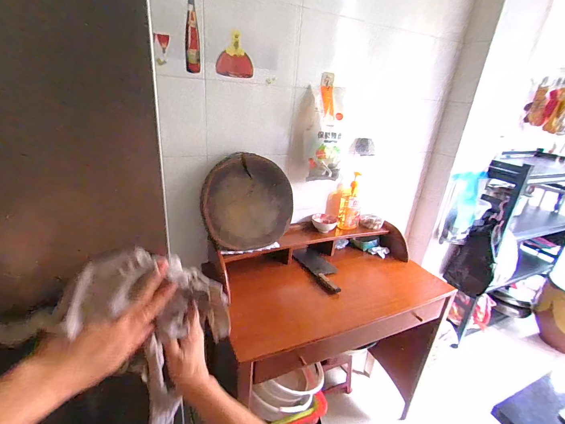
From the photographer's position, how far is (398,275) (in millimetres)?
1255

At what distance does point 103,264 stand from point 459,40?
1.682 meters

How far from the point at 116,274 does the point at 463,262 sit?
1826 mm

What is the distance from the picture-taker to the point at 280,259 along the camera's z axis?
1201 mm

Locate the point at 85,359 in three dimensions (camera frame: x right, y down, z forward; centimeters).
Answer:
(-20.1, 15.0, 29.6)

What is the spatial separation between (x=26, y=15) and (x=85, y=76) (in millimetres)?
113

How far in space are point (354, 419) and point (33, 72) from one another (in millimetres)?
1841

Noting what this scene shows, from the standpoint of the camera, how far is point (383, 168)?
187.5cm

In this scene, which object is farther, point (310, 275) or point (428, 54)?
point (428, 54)

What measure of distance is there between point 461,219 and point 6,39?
5.877 feet

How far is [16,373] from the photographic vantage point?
10.47 inches

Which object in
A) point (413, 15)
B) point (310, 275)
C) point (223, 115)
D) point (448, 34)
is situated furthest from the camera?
point (413, 15)

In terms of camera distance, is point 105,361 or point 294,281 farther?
point 294,281

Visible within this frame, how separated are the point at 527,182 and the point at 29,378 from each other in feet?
6.173

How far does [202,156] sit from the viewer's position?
1011mm

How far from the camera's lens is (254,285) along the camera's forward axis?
1193 millimetres

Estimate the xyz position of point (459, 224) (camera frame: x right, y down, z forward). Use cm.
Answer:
(92.9, 6.4, 152.5)

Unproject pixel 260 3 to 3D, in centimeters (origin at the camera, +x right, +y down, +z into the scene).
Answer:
(-6.9, -66.0, 91.7)

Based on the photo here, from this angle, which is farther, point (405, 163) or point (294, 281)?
point (405, 163)

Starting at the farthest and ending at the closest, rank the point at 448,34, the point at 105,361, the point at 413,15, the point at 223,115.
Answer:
the point at 413,15 → the point at 448,34 → the point at 223,115 → the point at 105,361

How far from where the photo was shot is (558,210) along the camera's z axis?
6.507ft

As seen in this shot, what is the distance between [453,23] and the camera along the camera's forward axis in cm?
144.8

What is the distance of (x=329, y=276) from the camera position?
3.699ft
